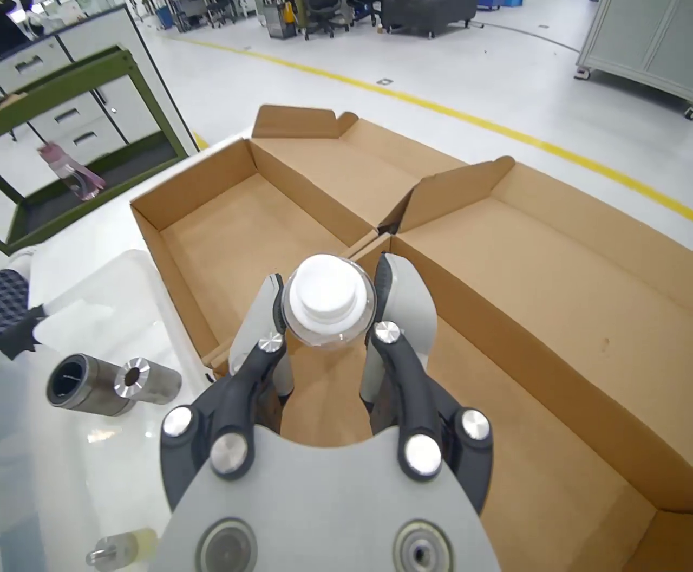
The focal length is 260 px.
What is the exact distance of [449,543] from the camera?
0.142 feet

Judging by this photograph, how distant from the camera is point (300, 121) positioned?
46.5cm

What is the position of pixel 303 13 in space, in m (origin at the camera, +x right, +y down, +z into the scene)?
(-0.444, -3.189, 3.002)

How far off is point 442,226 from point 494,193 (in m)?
0.140

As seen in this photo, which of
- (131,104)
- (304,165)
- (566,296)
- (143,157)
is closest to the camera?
(566,296)

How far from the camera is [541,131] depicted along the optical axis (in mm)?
1402

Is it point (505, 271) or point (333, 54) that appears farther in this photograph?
point (333, 54)

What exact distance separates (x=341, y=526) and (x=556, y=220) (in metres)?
0.400

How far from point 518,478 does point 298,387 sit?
0.668 feet

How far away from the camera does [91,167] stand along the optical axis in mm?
941

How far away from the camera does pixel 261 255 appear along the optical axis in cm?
36.2

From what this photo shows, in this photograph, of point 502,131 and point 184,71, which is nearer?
point 502,131

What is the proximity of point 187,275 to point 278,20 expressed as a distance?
4.322m

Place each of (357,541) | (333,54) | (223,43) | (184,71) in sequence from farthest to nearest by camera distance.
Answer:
1. (223,43)
2. (184,71)
3. (333,54)
4. (357,541)

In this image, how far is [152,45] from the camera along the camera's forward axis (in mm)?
4163

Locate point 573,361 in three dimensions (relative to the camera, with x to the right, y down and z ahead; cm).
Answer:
(17.1, 6.5, 17.8)

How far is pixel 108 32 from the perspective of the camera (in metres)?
1.143

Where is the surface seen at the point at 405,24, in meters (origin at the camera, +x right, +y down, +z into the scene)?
(0.699, -2.636, 2.591)

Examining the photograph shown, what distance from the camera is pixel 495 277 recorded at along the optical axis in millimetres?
230

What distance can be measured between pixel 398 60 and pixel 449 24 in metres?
1.205

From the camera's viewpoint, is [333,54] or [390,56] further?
[333,54]

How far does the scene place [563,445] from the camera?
0.649 ft

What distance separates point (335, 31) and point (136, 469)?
14.438 feet
